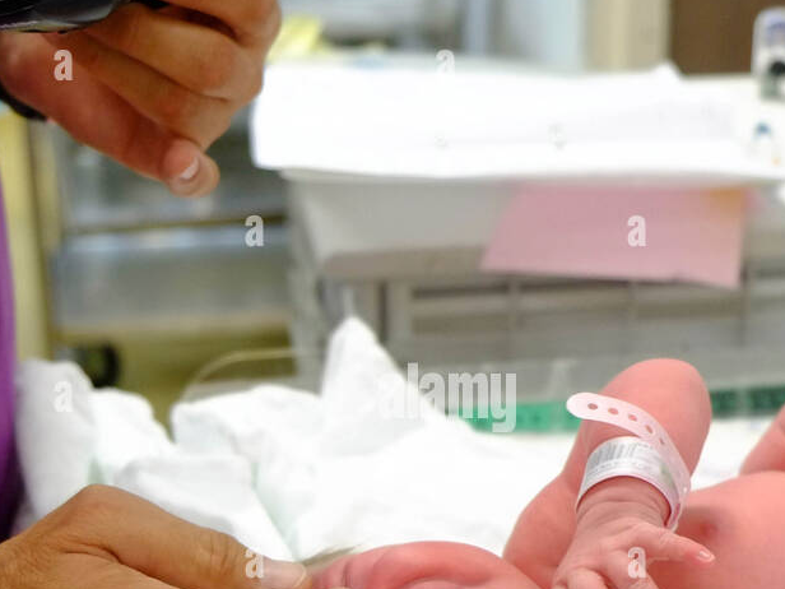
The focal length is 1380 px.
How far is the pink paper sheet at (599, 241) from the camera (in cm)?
133.5
